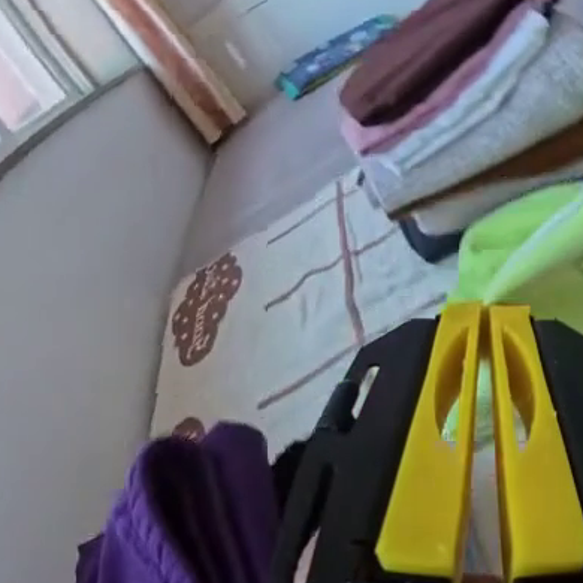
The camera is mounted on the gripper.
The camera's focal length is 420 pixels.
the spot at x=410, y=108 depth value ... 0.48 m
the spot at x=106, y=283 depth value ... 1.17 m
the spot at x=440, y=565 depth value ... 0.05 m
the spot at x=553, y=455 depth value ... 0.06 m
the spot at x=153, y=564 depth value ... 0.26 m
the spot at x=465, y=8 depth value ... 0.45 m
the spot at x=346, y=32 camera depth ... 2.15 m
